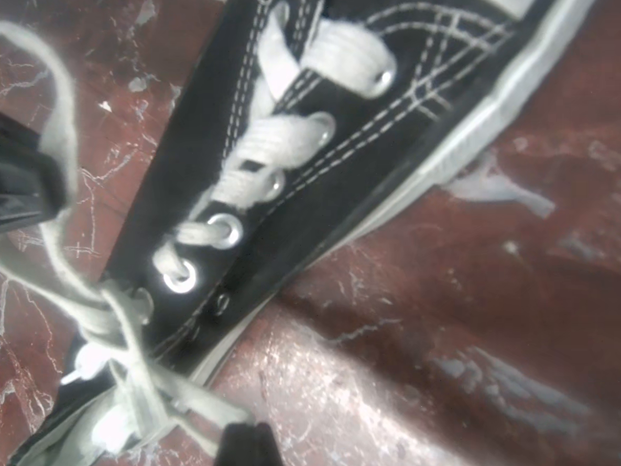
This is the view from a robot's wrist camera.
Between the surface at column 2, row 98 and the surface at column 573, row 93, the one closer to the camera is the surface at column 573, row 93.
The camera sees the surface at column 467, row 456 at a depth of 117 millimeters.
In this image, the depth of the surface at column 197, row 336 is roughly 105 millimeters.
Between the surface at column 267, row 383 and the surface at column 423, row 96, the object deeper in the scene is the surface at column 267, row 383.
